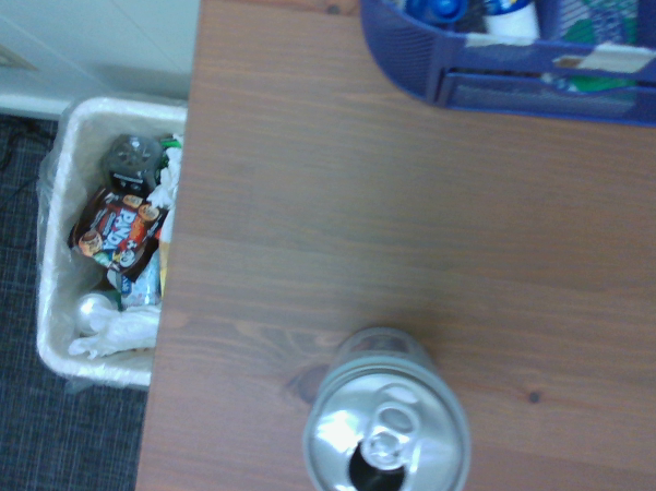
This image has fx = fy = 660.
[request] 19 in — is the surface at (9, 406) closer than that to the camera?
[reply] no
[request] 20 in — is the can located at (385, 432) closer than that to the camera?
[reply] yes
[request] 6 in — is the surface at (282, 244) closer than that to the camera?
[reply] no
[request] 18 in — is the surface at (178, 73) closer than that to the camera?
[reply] no
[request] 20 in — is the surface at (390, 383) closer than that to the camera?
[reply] yes
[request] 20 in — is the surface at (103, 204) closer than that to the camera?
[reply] no
